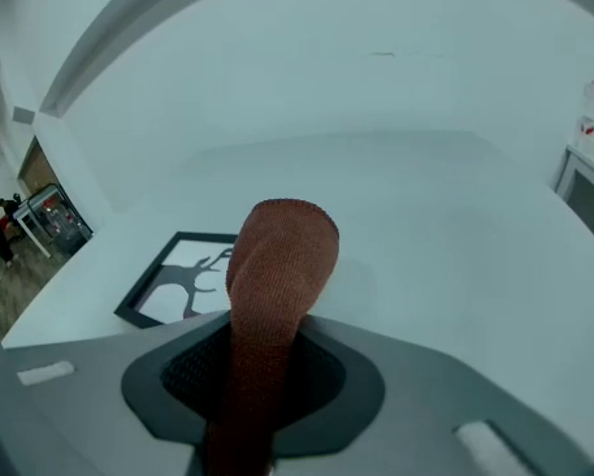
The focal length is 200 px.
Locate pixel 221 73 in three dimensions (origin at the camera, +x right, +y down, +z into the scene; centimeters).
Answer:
(-25.1, -58.9, 52.5)

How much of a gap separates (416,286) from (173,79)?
0.980 metres

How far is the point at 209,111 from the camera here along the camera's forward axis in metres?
0.632

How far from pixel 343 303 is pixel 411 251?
101mm

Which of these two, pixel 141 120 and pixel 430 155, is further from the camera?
pixel 141 120

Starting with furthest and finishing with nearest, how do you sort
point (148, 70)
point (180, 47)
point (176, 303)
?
point (148, 70) > point (180, 47) > point (176, 303)

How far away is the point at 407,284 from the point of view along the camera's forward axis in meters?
0.185

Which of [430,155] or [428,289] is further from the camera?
[430,155]

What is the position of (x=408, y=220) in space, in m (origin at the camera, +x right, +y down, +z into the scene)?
(0.148, -0.021, 0.248)

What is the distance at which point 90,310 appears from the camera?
0.176 m

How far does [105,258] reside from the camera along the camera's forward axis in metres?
0.248

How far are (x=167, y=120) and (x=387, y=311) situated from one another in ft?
3.374

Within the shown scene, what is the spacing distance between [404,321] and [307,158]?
1.273 feet

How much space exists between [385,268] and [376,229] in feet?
0.195

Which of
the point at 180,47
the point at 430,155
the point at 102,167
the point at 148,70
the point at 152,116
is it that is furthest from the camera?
the point at 102,167

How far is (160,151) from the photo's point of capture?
0.800 m

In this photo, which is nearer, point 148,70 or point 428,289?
point 428,289

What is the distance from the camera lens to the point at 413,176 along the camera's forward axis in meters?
0.330

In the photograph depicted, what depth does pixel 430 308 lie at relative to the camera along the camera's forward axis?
0.539ft

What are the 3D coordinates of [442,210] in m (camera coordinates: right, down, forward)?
(0.209, -0.035, 0.255)

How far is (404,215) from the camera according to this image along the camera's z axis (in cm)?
25.6

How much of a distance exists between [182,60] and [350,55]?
61.5 centimetres

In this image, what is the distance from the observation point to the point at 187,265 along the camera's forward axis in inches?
8.49
